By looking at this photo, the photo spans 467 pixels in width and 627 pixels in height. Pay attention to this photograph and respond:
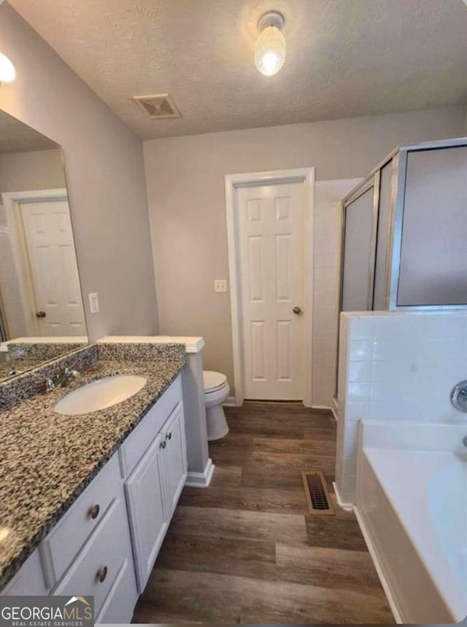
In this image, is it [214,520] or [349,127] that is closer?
[214,520]

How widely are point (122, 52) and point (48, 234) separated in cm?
102

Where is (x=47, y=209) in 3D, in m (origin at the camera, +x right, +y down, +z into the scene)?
(-0.92, -0.51, 1.25)

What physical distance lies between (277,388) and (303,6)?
2.52 meters

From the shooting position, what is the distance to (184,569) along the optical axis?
45.4 inches

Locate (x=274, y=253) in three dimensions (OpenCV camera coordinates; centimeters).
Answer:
(37, -54, 229)

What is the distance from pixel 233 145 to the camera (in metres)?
2.13

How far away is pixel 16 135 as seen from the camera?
1.10 m

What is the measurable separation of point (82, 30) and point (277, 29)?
921 mm

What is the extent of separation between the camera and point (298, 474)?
1653 mm

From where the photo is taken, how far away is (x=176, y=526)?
52.9 inches

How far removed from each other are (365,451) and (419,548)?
46cm

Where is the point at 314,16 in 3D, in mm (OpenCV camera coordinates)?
(368, -1357, 1160)

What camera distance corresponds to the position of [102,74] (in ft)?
4.77

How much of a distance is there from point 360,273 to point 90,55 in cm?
203

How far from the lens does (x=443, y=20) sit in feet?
3.93

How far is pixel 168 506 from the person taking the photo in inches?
48.4

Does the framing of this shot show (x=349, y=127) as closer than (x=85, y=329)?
No

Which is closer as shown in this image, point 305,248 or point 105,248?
point 105,248

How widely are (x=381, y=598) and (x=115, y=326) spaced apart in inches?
75.9

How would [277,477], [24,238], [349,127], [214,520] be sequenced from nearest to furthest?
[24,238] < [214,520] < [277,477] < [349,127]

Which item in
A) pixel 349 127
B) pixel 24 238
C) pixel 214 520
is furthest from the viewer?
pixel 349 127

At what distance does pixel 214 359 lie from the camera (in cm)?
249
